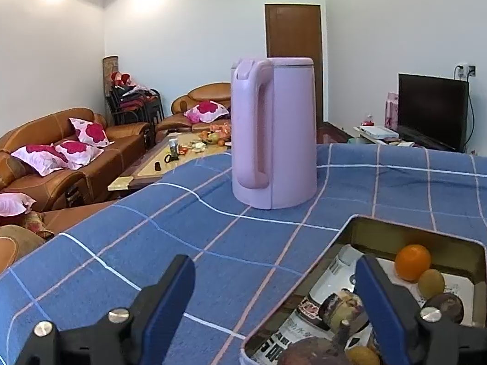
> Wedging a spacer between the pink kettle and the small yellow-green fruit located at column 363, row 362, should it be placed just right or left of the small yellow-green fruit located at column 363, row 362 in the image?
Left
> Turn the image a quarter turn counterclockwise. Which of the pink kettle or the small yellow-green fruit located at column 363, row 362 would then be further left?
The pink kettle
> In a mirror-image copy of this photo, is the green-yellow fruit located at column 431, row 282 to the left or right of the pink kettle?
Left
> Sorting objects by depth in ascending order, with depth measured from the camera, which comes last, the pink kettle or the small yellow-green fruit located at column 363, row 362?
The pink kettle
